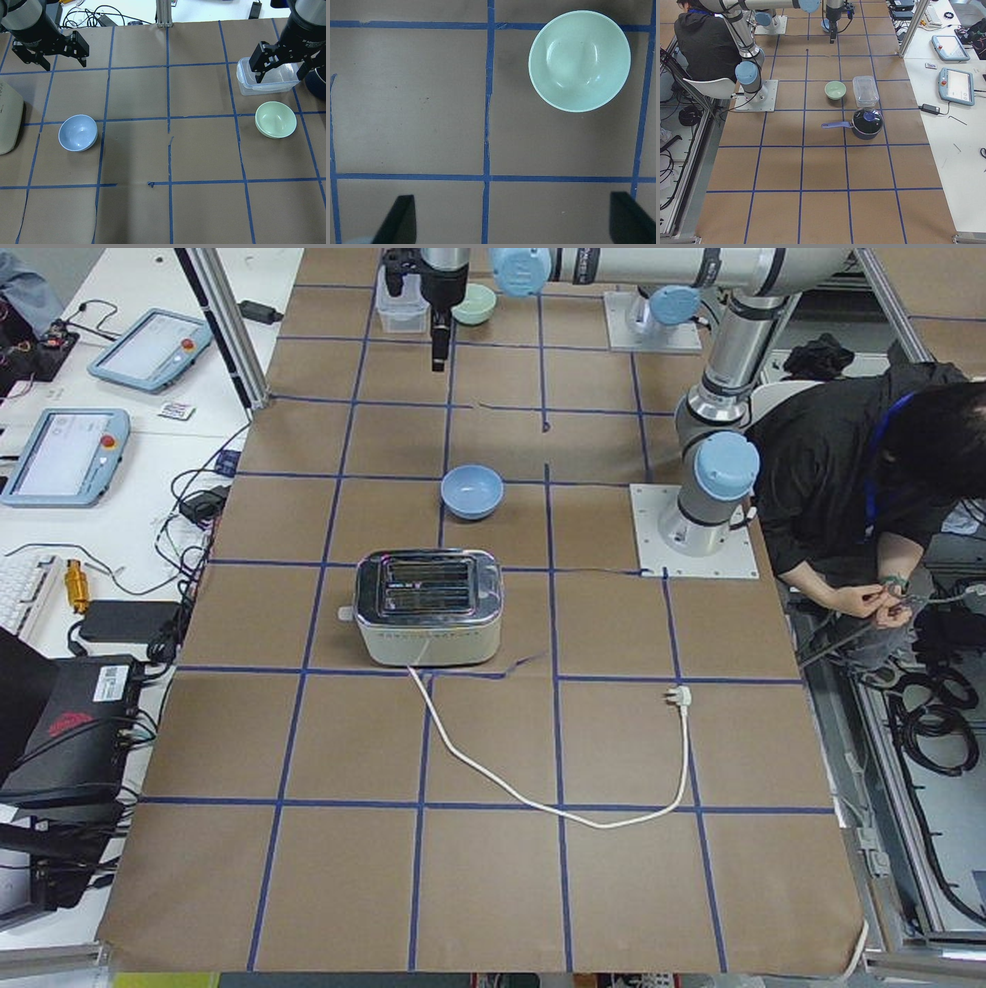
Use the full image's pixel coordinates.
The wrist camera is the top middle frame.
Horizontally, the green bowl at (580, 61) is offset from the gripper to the right.
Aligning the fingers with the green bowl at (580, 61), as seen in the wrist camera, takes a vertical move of 5.8 centimeters up.
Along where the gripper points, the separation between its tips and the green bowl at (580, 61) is 32.1 centimeters.
